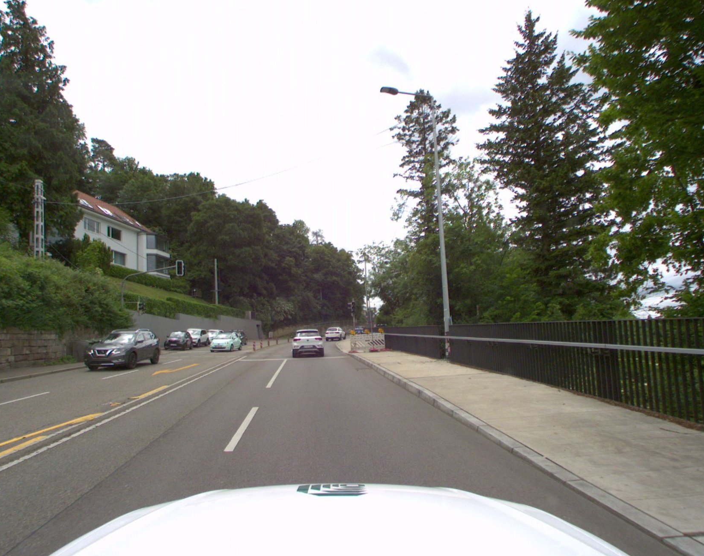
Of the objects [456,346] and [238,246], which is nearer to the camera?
[456,346]

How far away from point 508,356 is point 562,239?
574 inches

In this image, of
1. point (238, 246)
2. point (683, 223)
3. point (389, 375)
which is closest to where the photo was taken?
point (683, 223)

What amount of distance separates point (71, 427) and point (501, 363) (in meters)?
9.77

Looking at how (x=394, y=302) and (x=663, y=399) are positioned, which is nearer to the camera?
(x=663, y=399)

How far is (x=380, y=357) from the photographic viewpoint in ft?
59.2

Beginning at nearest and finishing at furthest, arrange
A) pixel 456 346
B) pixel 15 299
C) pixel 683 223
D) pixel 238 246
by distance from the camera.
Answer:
pixel 683 223
pixel 456 346
pixel 15 299
pixel 238 246

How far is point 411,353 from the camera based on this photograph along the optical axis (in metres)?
19.7

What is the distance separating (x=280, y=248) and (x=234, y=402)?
69.6m

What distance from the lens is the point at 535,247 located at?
27.6 m

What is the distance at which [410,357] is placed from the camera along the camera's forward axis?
17383 millimetres

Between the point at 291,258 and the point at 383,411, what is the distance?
6912 cm

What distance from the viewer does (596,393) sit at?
7.50m

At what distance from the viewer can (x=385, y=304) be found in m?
49.5

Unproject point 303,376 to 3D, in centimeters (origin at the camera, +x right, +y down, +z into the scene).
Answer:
(-161, 316, 1307)

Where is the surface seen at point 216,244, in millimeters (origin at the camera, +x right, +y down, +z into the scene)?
(-20133, -4778, 60535)

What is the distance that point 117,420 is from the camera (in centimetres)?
697

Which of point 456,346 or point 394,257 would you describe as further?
point 394,257

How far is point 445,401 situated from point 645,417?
287 centimetres

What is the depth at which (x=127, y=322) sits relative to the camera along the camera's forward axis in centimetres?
2624

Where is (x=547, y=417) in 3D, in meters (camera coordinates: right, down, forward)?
(2.85, 2.04, 6.13)

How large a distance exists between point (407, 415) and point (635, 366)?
3616 millimetres

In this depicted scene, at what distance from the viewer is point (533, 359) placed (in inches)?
376
